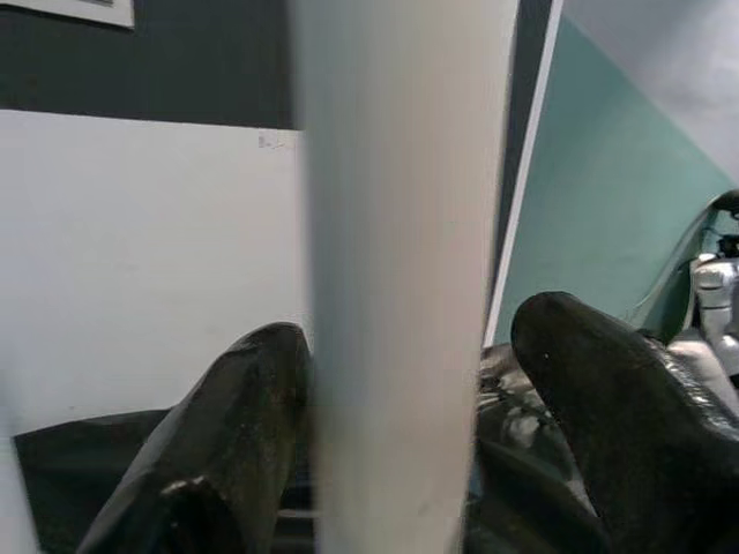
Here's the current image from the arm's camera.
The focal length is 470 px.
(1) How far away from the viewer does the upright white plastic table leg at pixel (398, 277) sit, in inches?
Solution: 2.8
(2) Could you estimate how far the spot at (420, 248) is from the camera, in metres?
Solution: 0.070
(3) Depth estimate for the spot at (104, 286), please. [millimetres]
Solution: 465
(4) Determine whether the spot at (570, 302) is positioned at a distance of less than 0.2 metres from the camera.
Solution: yes
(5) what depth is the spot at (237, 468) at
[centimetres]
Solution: 6.2
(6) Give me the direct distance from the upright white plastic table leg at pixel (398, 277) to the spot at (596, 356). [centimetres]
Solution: 3.5
